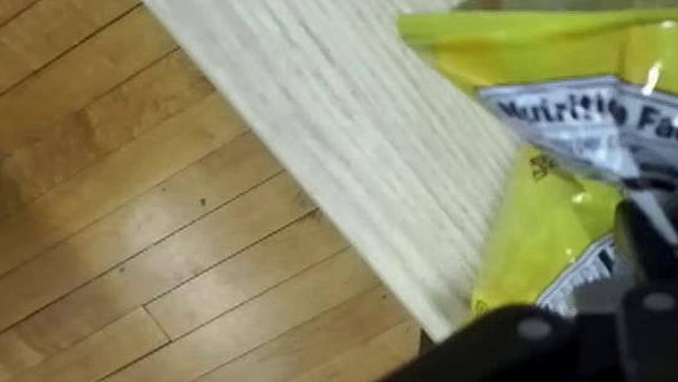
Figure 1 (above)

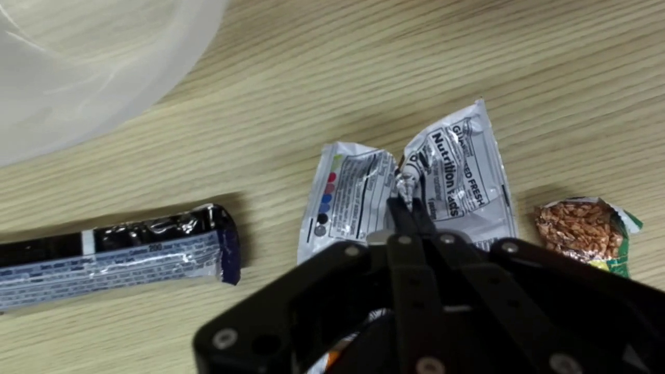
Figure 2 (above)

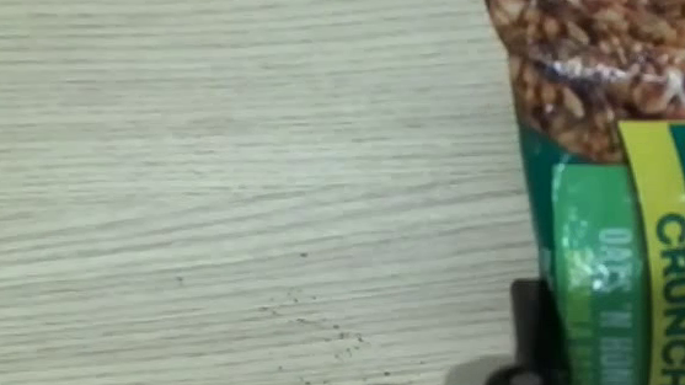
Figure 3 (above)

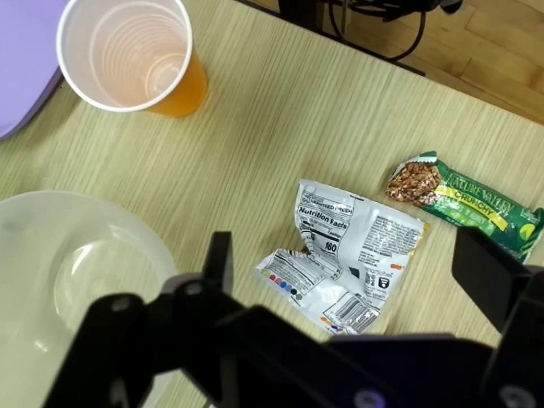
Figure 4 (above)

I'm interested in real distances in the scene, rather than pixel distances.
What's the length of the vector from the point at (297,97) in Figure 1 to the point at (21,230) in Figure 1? 38.7 inches
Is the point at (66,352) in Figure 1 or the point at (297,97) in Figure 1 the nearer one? the point at (297,97) in Figure 1
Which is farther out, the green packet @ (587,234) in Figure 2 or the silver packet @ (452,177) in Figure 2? the green packet
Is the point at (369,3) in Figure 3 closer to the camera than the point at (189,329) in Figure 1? yes
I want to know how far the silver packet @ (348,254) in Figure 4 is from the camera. 14.1 inches
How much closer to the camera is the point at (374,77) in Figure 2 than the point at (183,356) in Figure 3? 3.5 inches
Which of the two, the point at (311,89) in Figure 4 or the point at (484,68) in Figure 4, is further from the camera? the point at (484,68) in Figure 4
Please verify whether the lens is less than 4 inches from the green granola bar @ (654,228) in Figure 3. no
